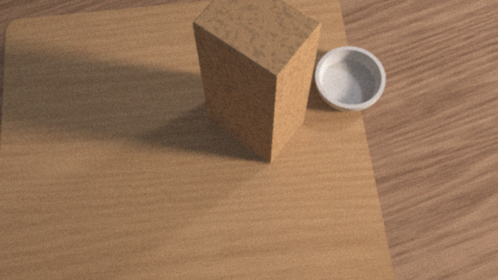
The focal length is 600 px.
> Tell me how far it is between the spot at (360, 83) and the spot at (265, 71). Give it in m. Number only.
0.17
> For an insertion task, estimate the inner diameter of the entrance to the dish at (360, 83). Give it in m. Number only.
0.05
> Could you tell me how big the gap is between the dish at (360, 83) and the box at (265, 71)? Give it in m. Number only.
0.02
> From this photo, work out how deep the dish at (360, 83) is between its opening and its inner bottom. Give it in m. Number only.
0.01
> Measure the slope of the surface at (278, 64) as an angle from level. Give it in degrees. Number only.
1
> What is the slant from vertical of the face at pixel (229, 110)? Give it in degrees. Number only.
0
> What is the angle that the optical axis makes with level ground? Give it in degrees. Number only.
68
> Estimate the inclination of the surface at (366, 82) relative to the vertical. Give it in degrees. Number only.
90
